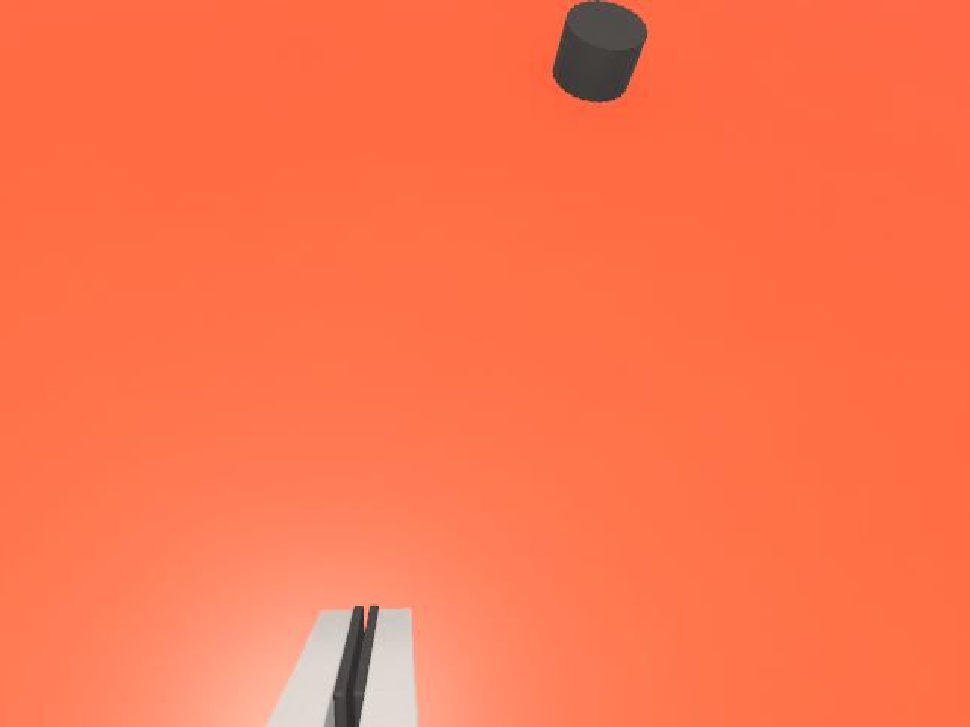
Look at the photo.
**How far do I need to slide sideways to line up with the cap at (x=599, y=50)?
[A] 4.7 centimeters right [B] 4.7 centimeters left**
[A]

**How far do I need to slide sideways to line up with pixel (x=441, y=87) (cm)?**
1.1 centimeters right

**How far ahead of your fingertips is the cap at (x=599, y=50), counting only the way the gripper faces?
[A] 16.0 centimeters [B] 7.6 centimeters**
[B]

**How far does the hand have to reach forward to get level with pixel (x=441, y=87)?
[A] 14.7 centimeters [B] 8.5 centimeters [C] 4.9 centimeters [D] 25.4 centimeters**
[B]

